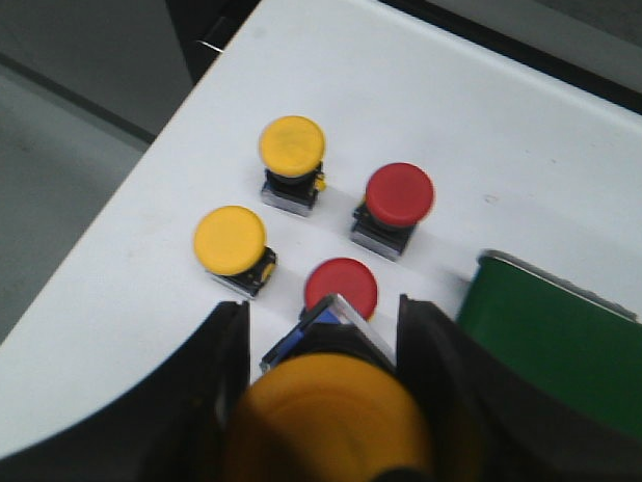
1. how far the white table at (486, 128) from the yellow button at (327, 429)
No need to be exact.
13 in
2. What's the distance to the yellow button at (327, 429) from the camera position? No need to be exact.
3 in
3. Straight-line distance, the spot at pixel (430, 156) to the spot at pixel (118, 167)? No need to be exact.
39 in
